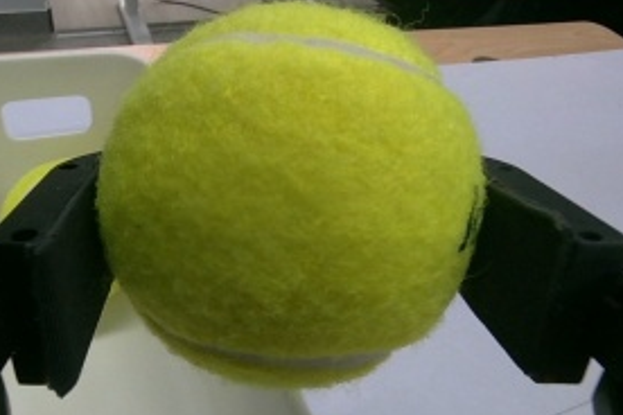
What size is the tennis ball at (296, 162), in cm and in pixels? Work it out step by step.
Actual span ≈ 6.7 cm
Opposite edges: (248, 380), (331, 7)
Apparent span = √((331 − 248)² + (380 − 7)²) = 382 px
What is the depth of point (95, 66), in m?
0.226
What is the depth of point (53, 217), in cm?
8.1
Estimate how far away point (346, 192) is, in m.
0.073
